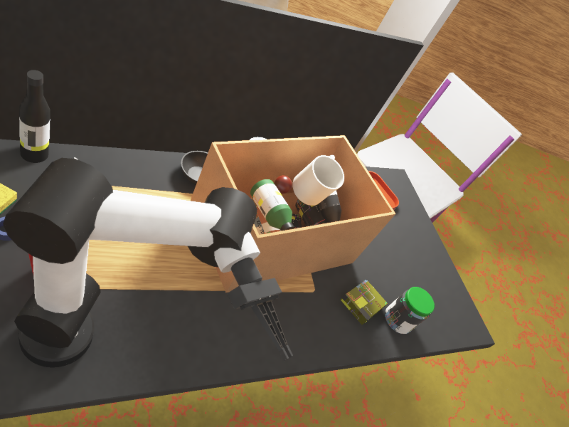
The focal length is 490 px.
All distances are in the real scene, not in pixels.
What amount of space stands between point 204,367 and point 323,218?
1.596 feet

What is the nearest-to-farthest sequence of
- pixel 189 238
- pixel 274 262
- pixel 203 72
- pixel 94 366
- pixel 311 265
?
1. pixel 189 238
2. pixel 94 366
3. pixel 274 262
4. pixel 311 265
5. pixel 203 72

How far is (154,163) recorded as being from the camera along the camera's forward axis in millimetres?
1281

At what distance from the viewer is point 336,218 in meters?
1.24

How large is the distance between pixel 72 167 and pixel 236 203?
28.3 centimetres

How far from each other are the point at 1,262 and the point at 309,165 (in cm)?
67.4

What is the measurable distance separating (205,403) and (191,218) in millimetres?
1212

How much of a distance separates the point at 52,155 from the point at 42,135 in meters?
0.09

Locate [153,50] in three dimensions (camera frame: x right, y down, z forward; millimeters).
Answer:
(-367, -459, 1382)

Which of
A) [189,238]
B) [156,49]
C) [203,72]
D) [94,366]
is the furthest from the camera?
[203,72]

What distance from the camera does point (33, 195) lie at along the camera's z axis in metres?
0.61

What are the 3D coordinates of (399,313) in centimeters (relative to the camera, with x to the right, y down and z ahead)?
(28.0, 24.3, 119.8)

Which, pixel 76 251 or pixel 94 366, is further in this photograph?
pixel 94 366

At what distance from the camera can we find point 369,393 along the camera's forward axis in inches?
80.40

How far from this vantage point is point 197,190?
3.886 feet

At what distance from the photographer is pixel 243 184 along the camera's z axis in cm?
126.1

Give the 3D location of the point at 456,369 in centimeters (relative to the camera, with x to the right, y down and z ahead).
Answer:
(80.0, 72.7, 229.0)

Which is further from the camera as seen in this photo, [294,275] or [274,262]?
[294,275]

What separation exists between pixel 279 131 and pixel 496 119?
1023 mm

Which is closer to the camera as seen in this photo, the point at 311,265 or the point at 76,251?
the point at 76,251

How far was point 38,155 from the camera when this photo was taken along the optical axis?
3.712 feet

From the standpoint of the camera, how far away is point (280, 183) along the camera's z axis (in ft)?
3.79

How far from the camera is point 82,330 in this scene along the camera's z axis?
91.6 centimetres
